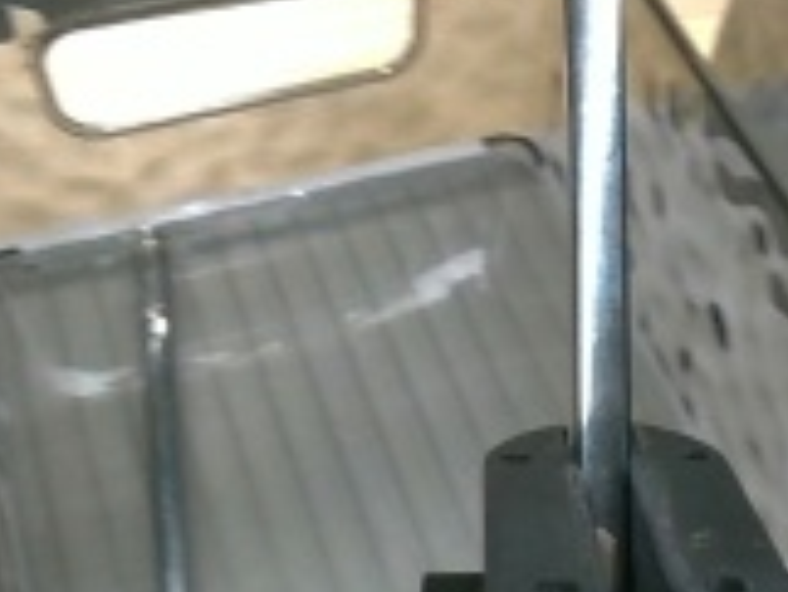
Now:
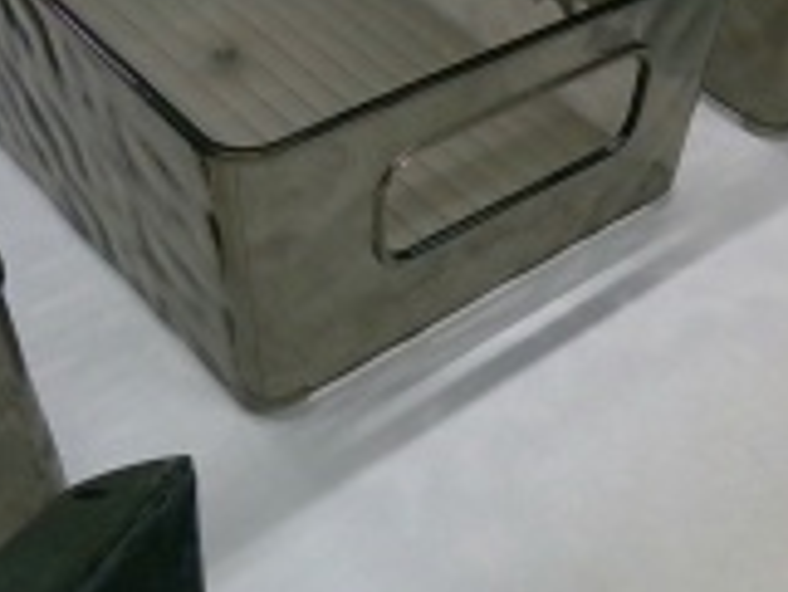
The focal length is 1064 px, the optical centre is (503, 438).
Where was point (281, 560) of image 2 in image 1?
out of view
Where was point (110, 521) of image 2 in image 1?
on the gripper
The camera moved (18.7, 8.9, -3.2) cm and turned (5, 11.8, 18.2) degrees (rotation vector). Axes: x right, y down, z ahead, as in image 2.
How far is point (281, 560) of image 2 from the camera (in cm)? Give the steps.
Same point in image 1: out of view, so can't triangulate
Estimated depth: about 22.6 cm
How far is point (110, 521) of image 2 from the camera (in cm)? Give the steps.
Same point in image 1: it moves with the camera, so can't triangulate
Estimated depth: about 8.3 cm
